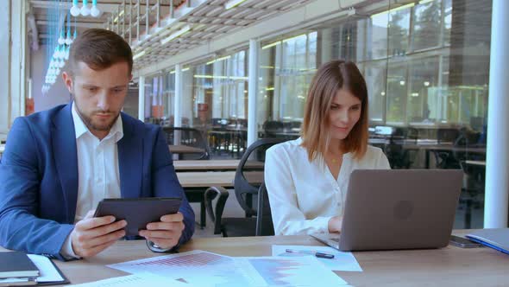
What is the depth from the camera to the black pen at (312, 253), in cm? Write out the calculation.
Edge pixels: (285, 249), (334, 257)
True span parallel to the image plane ~ 15.9 cm
Span in the image = sqrt((334 - 285)**2 + (257 - 249)**2) = 50 px
Focal length ~ 560 px
Depth = focal length * true span / span in the image = 560 * 15.9 / 50 = 178.1 cm
